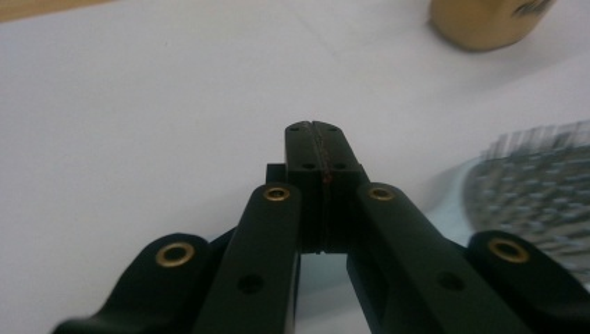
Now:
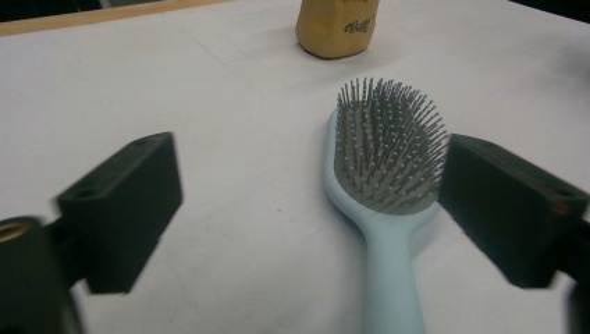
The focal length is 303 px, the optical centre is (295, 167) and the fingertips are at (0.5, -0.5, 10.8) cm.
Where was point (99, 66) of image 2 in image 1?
[187, 52]
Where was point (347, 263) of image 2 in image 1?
out of view
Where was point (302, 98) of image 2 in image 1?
[444, 115]
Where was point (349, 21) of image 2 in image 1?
[525, 1]
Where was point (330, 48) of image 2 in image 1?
[484, 37]
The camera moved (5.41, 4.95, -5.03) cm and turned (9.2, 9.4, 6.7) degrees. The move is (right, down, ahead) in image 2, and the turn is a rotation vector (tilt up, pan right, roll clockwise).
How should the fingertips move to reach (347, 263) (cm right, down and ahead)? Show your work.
In image 1: out of view, so can't triangulate
Depth ≈ 15.7 cm
Right of the camera = (x - centre x) · depth / focal length = (347 - 295) · 15.7 / 303 = 2.7 cm
Down from the camera = (y - centre y) · depth / focal length = (263 - 167) · 15.7 / 303 = 5.0 cm
Offset = (right, down, depth) - fingertips = (2.7, 5.0, 15.7) - (0.5, -0.5, 10.8) = (2.2, 5.5, 4.9) cm
Between the fingers? no
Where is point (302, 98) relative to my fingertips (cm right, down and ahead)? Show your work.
In image 1: (444, 115)
Lens distortion: small
Corrected for the turn = (444, 115) rotated by (-9.2, -9.4, -6.7) degrees = (381, 153)
Shift in x = 381 - 302 = 79 px
Pixels from centre = 381 - 295 = 86 px
Depth = (focal length · move right - pixels from centre · move ahead) / shift = (303 · 5.41 - 86 · (-5.03)) / 79 = (1639.23 - (-432.58)) / 79 = 2071.81 / 79 = 26.2 cm
Right of the camera = (x - centre x) · depth / focal length = (302 - 295) · 26.2 / 303 = 0.6 cm
Down from the camera = (y - centre y) · depth / focal length = (98 - 167) · 26.2 / 303 = -6.0 cm
Offset = (right, down, depth) - fingertips = (0.6, -6.0, 26.2) - (0.5, -0.5, 10.8) = (0.1, -5.5, 15.4) cm
Between the fingers? no
